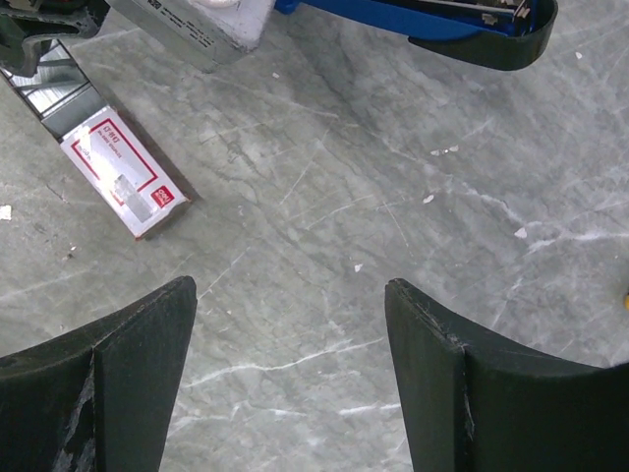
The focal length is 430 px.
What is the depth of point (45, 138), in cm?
24.9
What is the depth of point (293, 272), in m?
0.28
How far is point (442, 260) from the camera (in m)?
0.29
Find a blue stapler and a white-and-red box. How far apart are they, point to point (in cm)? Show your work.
Blue stapler: at (490, 33), depth ≈ 17.9 cm
White-and-red box: at (103, 147), depth ≈ 23.7 cm
Difference across the image ≈ 19.5 cm
Depth difference = 23.7 − 17.9 = 5.8 cm
Straight-line distance = √(difference across the image² + depth difference²) = √(19.5² + 5.8²) = 20.3 cm
